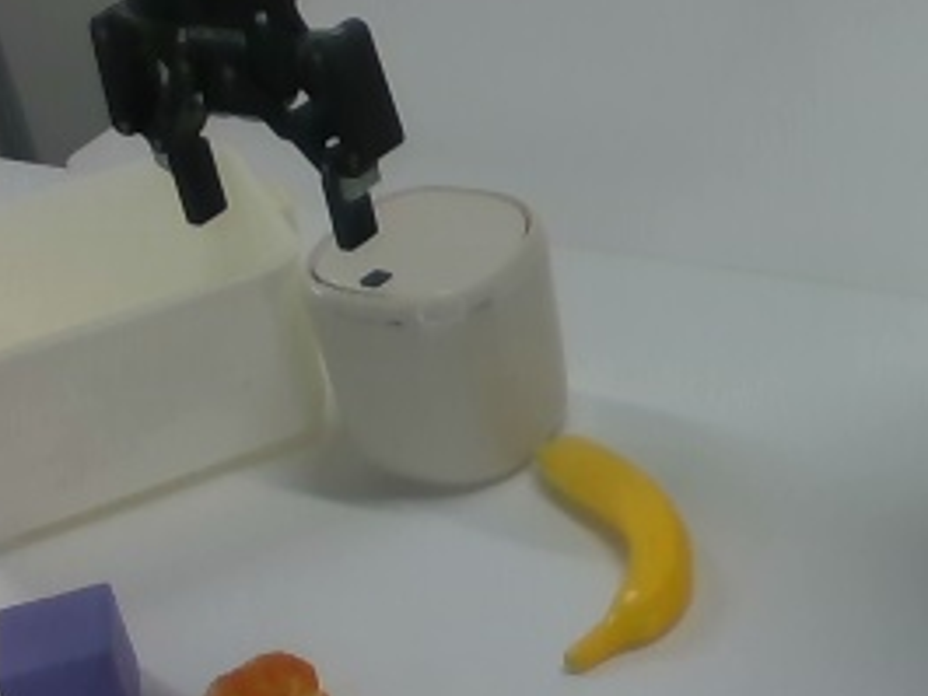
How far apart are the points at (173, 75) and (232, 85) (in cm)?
3.5
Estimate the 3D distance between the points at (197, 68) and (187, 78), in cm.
0.7
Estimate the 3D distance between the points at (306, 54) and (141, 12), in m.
0.070
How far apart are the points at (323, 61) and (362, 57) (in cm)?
2.0
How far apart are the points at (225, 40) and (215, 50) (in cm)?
1.0
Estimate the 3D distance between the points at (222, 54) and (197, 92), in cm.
3.0
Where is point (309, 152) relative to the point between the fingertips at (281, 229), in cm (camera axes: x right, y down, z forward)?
2.3, -2.9, -5.5
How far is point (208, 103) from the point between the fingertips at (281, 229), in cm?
6.9
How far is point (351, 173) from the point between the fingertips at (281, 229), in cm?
7.0
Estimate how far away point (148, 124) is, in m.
0.978
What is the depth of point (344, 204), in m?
0.937
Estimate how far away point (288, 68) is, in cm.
90.8
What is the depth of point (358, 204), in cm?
93.4
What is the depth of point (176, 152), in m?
0.978
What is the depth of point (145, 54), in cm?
95.7
